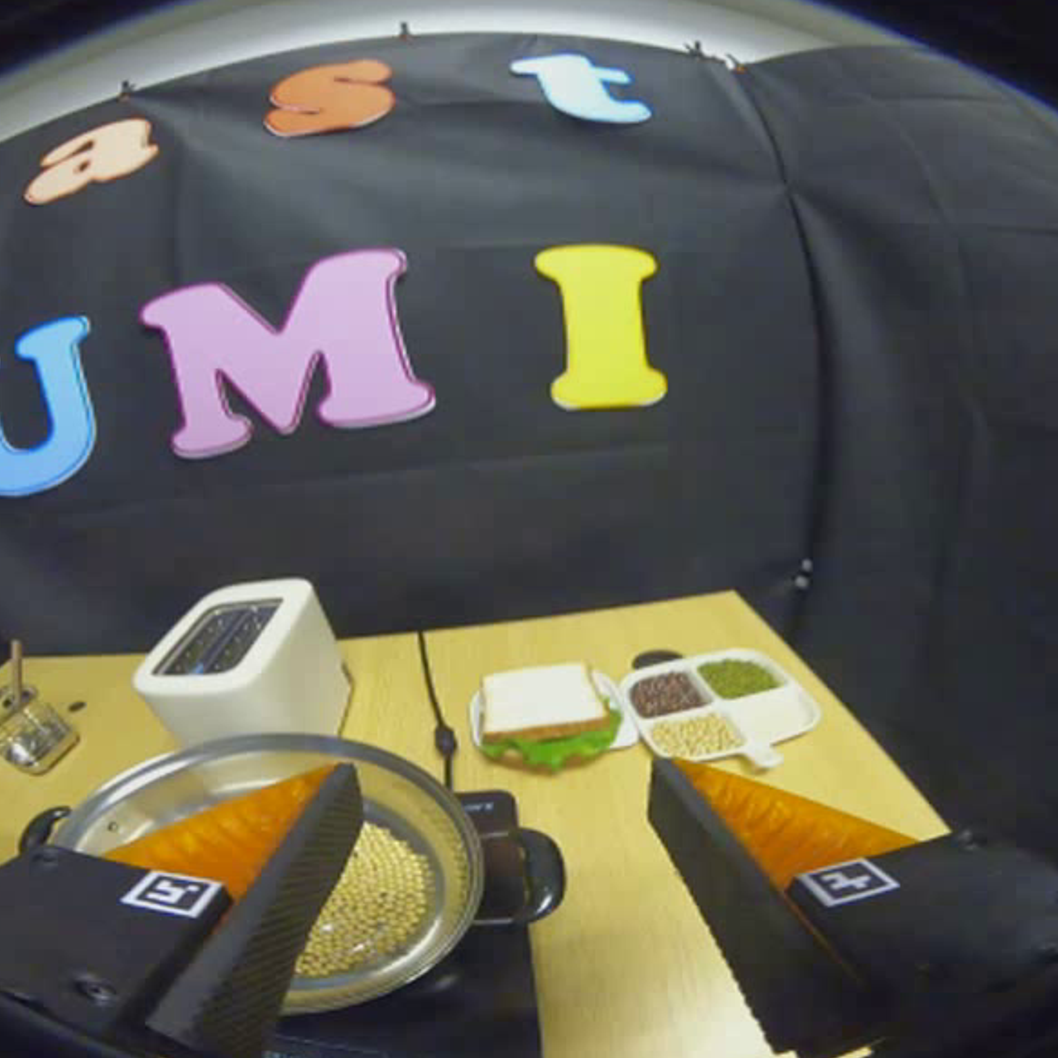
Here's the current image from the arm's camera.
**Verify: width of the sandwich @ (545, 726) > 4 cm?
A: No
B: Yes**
B: Yes

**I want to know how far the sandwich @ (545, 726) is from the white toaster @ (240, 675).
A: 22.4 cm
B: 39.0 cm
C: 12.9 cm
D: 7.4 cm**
A: 22.4 cm

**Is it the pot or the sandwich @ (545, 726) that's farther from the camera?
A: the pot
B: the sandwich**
B: the sandwich

